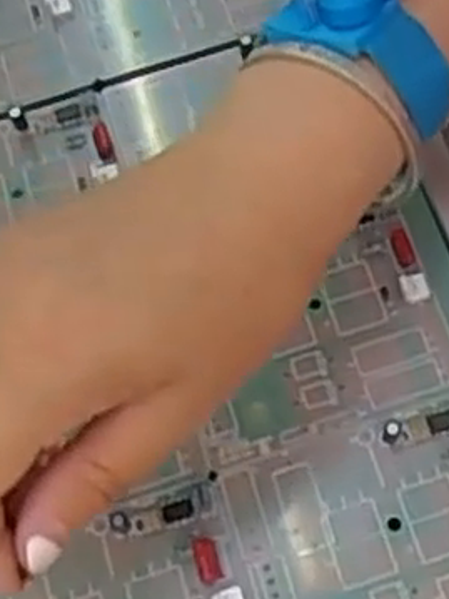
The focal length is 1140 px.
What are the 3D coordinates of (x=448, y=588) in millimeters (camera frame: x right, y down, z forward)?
(64, 82, 334)

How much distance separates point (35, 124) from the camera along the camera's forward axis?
1.335 feet

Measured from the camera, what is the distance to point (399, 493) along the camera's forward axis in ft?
1.136

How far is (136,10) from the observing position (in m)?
0.418

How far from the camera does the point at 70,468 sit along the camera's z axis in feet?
0.888

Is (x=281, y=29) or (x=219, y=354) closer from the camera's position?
(x=219, y=354)

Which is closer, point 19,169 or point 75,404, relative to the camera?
point 75,404

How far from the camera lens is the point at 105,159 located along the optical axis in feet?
1.293

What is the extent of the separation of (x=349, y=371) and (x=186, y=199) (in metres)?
0.111

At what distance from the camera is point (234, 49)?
40.8 cm

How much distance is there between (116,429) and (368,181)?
90 mm

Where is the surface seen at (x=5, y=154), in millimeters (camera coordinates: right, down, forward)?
(-78, -52, 405)

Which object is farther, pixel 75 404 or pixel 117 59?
pixel 117 59

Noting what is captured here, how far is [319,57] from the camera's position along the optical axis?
292mm

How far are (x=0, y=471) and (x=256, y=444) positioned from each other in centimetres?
11.3

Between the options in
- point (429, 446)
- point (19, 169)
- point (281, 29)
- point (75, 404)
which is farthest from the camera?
point (19, 169)

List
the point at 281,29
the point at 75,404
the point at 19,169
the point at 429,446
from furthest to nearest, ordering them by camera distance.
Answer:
the point at 19,169 > the point at 429,446 > the point at 281,29 > the point at 75,404

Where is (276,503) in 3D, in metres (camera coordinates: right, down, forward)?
(0.016, 0.061, 0.349)

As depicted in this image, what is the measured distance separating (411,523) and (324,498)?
27 mm

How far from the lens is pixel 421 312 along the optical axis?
363 millimetres

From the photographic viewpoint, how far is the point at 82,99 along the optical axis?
0.407 m

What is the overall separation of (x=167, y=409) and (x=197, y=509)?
8.9 cm

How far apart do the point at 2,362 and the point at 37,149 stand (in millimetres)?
164
